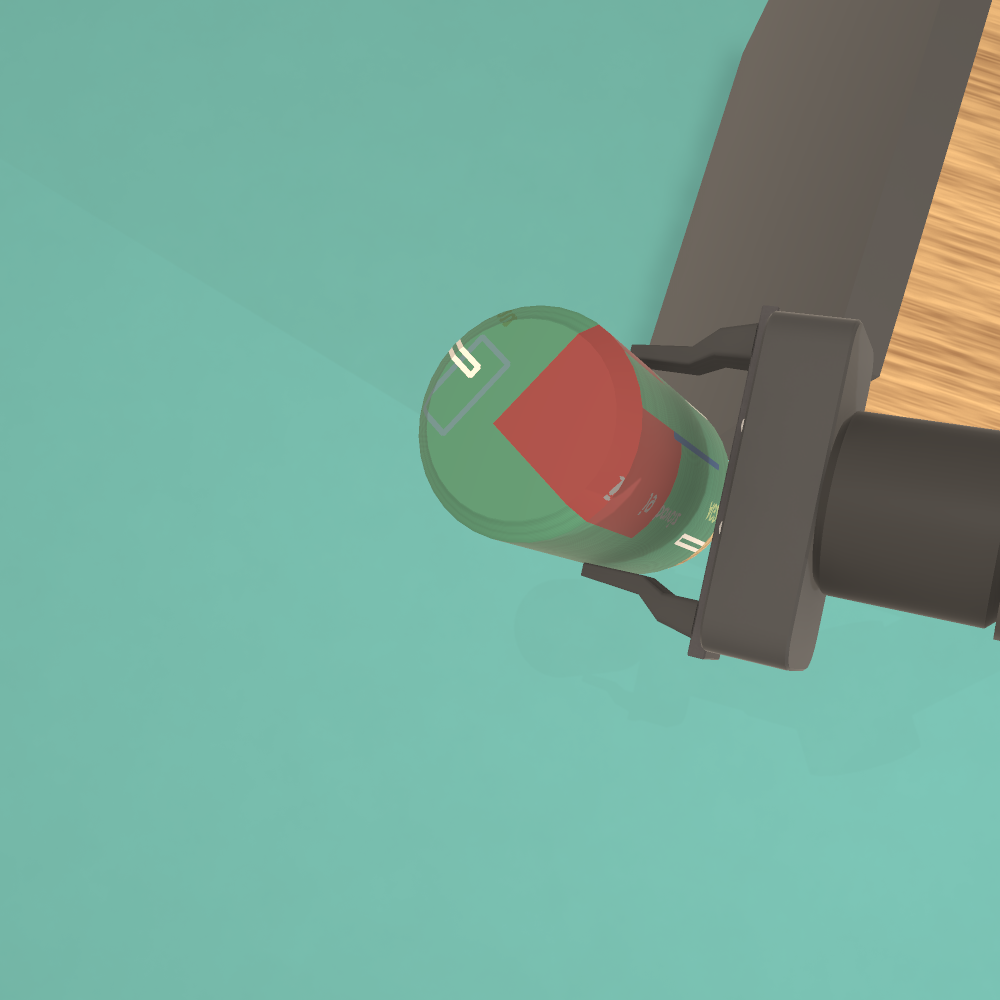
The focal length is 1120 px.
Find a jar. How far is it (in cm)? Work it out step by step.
Location: (569, 445)
Endpoints: (545, 552), (604, 329)
Span in pixels = sqrt((604 - 545)**2 + (552 - 329)**2) = 231 px
Actual span ~ 7.0 cm
Distance from the camera = focal length * actual span / span in pixels = 1120 * 7.0 / 231 = 33.9 cm
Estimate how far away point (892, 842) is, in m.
1.320
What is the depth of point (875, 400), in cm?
72.6
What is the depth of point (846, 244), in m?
0.479
